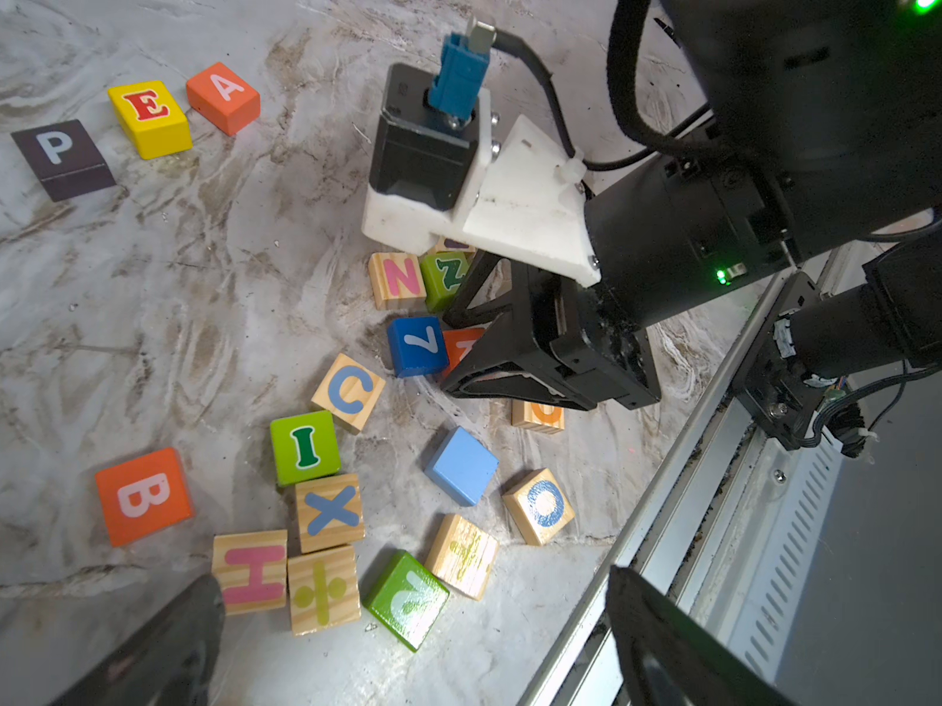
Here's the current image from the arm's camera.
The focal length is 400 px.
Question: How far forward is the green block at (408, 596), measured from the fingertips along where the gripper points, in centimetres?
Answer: 5.8 centimetres

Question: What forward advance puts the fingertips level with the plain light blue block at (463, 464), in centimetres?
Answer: 10.8 centimetres

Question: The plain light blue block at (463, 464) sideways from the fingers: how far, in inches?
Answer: Right 0.9 inches

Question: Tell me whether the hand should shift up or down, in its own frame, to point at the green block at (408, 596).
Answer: Down

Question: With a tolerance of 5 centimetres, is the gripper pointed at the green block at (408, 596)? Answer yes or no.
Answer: No

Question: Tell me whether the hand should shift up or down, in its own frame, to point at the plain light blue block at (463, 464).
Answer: Down

